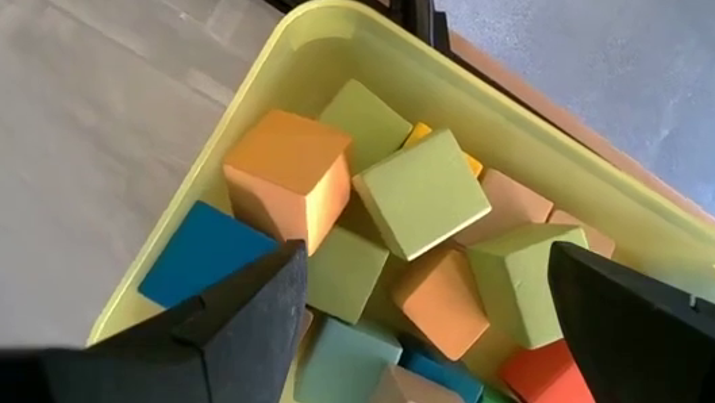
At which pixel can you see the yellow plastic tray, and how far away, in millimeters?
[356,31], 131 millimeters

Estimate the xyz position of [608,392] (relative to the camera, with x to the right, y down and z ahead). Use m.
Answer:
(0.048, 0.036, 0.081)

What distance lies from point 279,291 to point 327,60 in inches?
3.43

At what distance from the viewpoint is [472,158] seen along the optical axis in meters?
0.162

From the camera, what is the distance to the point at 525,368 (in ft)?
0.563

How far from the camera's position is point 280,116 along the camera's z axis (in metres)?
0.140

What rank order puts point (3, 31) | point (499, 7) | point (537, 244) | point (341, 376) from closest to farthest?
point (537, 244)
point (341, 376)
point (3, 31)
point (499, 7)

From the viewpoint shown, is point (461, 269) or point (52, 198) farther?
point (52, 198)

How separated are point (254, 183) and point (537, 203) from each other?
10.1 cm

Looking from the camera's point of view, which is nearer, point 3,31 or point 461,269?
point 461,269

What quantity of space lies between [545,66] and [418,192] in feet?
3.702

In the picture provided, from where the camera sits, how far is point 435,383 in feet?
0.506

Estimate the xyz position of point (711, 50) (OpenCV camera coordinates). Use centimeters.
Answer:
(98.4, -41.9, 115.4)

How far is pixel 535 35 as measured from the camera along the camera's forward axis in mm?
1094

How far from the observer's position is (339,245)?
5.95 inches

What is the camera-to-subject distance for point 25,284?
0.576ft

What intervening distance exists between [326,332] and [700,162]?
1.383 metres

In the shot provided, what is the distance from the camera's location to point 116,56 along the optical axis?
181mm
